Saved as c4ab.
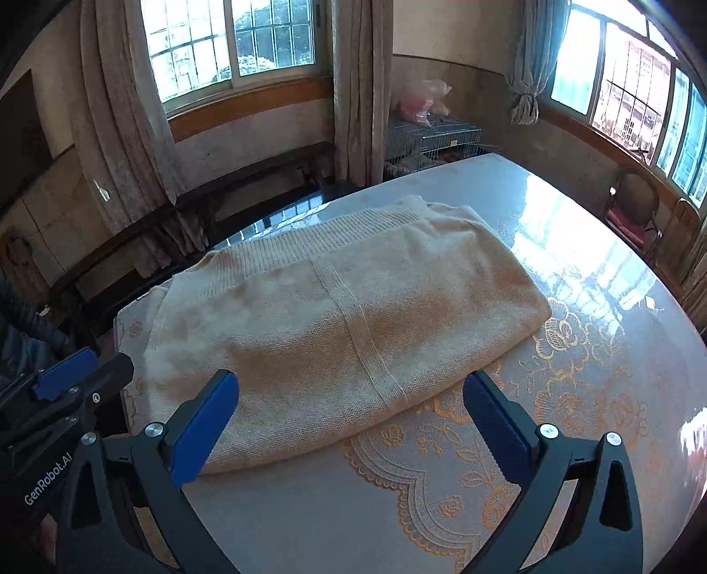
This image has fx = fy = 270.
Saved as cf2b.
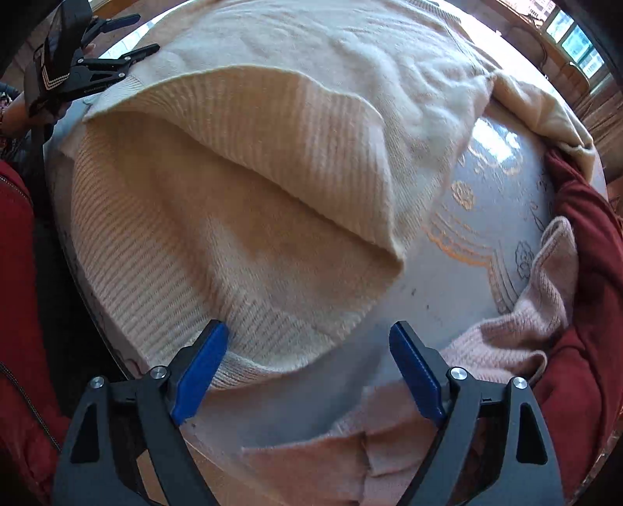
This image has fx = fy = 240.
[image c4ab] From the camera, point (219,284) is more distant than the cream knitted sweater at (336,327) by 2.0 in.
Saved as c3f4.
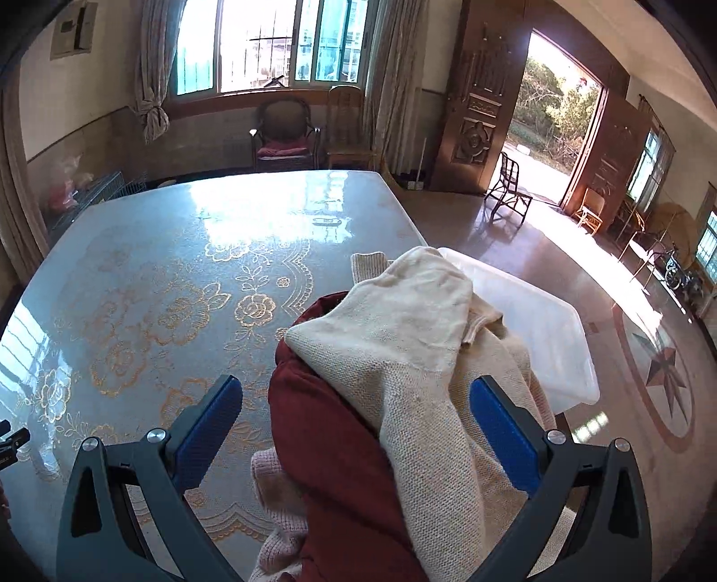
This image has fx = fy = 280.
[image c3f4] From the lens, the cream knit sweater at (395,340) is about 9.9 in away.
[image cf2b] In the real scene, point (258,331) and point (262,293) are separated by 0.8 in, point to point.
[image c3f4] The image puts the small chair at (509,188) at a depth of 99.3 in.
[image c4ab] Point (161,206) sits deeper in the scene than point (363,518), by 40.6 in.
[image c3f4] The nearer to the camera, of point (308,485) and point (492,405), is point (492,405).
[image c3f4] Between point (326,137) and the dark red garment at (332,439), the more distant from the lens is point (326,137).
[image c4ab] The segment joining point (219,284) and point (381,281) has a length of 8.4 in.
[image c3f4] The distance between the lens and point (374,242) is 19.6 in.
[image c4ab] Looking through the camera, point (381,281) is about 12.1 in away.
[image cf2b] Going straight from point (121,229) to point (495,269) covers 10.9 in.
